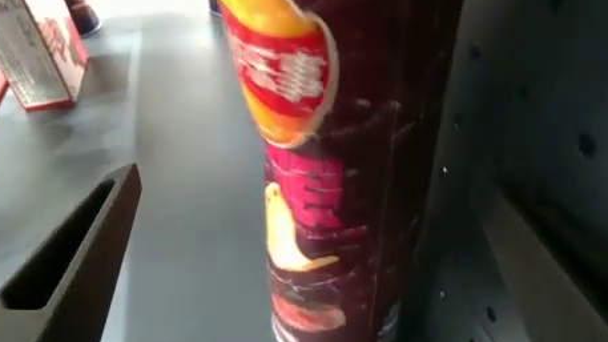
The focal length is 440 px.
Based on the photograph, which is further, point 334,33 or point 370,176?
point 370,176

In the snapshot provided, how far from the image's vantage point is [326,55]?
4.00 inches

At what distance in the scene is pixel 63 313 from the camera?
0.07 meters

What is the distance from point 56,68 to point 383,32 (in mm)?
393

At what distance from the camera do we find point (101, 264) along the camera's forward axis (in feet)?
0.30

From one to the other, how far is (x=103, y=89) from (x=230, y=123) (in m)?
0.16

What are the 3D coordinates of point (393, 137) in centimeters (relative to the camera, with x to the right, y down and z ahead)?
(2.4, -0.9, 12.1)

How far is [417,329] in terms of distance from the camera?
23.6 centimetres

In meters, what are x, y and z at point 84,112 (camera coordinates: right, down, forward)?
(-0.215, -0.057, 0.415)

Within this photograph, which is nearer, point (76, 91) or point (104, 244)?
point (104, 244)

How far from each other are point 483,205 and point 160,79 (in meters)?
0.40

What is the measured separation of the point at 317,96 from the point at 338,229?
0.05 metres

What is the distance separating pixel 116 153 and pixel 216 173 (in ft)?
0.32

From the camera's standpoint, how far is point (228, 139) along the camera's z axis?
0.37 m

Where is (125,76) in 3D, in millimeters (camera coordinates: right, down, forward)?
(-192, -101, 460)

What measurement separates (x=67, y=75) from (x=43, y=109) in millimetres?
44

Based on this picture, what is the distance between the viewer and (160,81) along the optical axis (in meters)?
0.45

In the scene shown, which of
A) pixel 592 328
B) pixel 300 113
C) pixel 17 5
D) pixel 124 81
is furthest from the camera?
pixel 124 81

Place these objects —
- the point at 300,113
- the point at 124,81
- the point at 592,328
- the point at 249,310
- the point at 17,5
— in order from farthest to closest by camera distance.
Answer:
the point at 124,81
the point at 17,5
the point at 249,310
the point at 300,113
the point at 592,328

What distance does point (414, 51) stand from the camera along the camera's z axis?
106 millimetres

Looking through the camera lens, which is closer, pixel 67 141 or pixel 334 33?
pixel 334 33

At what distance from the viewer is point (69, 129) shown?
0.40 meters

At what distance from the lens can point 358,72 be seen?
0.344 ft
